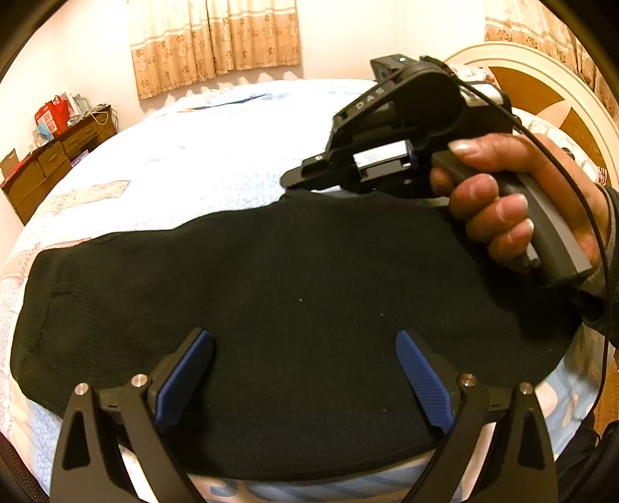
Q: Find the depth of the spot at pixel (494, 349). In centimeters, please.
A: 9.2 cm
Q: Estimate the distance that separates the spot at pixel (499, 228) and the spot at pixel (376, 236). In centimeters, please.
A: 7.6 cm
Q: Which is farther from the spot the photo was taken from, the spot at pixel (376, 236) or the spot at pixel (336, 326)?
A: the spot at pixel (376, 236)
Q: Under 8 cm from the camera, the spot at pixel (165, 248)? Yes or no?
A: no
